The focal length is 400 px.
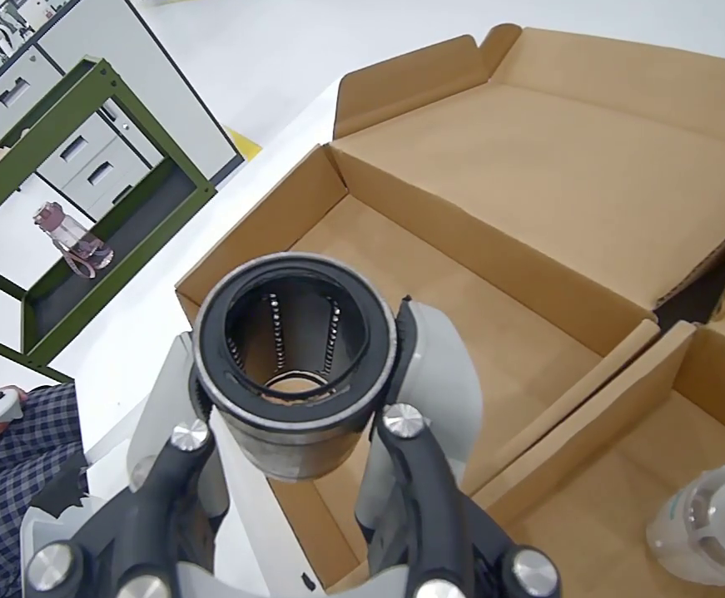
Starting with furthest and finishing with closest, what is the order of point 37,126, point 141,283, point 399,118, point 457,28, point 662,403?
point 457,28
point 37,126
point 141,283
point 399,118
point 662,403

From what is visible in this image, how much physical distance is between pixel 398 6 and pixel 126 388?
95.02 inches

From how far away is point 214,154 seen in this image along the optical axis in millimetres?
1927

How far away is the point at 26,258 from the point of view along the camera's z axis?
2.64 m

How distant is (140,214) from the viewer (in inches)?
44.26

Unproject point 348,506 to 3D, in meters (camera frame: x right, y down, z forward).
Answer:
(-0.011, 0.145, 0.267)

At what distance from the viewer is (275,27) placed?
2.88 meters

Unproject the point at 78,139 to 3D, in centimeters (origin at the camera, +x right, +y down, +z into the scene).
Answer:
(-120.2, -68.4, 156.6)

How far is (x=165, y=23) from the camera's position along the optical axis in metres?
4.63

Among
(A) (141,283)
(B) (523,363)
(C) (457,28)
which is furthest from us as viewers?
(C) (457,28)

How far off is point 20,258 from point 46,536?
3.44 metres

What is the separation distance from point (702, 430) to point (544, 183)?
0.563 ft

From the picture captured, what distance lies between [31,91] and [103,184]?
1.439 feet

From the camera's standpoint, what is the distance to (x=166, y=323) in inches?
18.64

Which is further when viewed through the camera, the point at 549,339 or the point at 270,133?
the point at 270,133

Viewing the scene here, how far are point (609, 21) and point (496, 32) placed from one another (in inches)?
51.21

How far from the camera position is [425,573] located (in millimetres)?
60

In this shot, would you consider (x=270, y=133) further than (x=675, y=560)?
Yes

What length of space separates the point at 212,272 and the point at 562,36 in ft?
1.38

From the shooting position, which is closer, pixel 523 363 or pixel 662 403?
pixel 662 403

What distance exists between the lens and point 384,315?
11.1 cm

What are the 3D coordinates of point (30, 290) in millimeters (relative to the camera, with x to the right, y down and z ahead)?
(-1018, -32, 1080)

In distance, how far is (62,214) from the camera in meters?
0.96
